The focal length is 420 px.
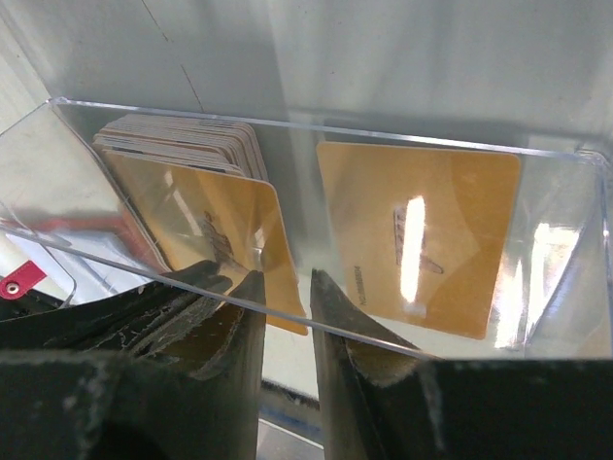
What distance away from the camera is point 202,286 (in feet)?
0.467

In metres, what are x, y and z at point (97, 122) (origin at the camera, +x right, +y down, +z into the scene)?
(-0.084, -0.043, 0.163)

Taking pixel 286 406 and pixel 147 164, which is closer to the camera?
pixel 147 164

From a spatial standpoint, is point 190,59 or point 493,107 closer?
point 493,107

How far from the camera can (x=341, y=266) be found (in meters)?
0.167

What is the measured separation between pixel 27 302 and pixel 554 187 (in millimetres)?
575

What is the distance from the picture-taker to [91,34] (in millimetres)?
130

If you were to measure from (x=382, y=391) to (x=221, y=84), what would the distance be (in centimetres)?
10.6

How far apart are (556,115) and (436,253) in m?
0.055

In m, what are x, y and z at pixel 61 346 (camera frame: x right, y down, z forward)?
(-0.071, 0.034, 0.118)

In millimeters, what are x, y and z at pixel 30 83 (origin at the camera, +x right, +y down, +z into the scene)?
(-111, -59, 162)

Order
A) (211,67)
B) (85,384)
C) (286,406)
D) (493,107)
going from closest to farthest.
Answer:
(85,384) < (493,107) < (211,67) < (286,406)

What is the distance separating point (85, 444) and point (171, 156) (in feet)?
0.359

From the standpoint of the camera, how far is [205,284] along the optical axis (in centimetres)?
14.3

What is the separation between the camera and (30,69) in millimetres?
156

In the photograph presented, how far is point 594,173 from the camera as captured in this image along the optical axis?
10.0 cm

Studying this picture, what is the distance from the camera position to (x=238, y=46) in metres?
0.112

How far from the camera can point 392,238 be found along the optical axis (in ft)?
0.456

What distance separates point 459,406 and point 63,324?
0.126m

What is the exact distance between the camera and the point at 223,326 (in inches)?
3.67

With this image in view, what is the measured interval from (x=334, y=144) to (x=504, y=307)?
8.4 centimetres

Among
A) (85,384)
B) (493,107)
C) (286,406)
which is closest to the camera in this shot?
(85,384)

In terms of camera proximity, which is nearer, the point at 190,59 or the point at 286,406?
the point at 190,59
